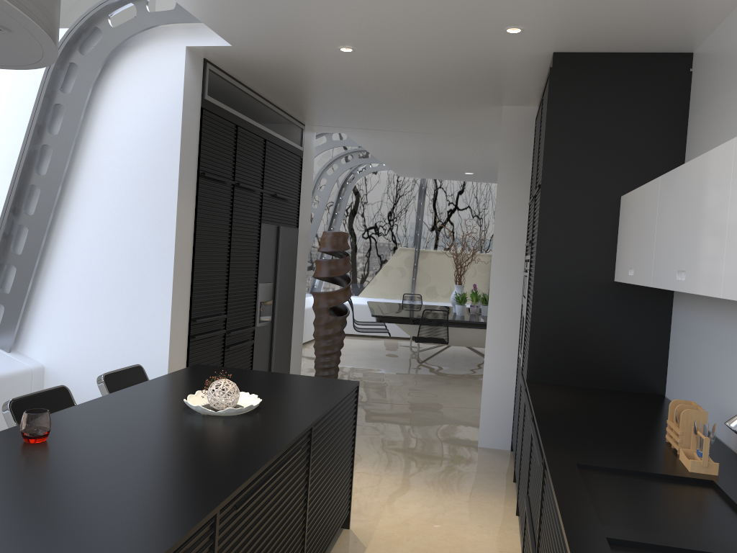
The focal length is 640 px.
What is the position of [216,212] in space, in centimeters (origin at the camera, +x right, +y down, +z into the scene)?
(-117, -49, 493)

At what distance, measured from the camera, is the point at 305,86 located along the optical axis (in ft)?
17.0

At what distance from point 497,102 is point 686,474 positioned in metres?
3.64

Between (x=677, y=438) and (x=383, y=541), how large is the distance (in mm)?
1704

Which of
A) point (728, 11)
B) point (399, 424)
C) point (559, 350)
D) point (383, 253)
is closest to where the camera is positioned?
point (728, 11)

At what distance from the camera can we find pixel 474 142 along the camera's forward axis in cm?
714

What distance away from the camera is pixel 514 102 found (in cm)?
523

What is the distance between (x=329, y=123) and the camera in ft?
21.6

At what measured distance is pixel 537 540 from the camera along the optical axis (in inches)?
99.3

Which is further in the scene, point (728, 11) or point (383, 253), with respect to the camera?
point (383, 253)

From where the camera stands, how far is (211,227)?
15.9 ft

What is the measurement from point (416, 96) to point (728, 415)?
3412 millimetres

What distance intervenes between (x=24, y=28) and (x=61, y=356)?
3.94 metres

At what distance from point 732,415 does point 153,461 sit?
239 cm

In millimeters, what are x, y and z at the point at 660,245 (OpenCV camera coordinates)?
(1304, -137, 2852)

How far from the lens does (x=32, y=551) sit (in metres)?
1.46

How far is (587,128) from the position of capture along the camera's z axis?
389cm

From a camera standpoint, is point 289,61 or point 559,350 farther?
point 289,61

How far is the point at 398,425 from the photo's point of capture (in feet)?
19.6

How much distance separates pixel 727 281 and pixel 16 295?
14.5ft

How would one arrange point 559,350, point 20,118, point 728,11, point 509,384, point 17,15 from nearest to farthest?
point 17,15, point 728,11, point 559,350, point 20,118, point 509,384

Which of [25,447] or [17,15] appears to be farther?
[25,447]

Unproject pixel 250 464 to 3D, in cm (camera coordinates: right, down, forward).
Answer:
(-40, 63, 214)
